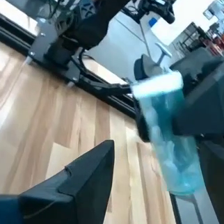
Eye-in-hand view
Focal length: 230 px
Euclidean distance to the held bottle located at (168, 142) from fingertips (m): 0.012
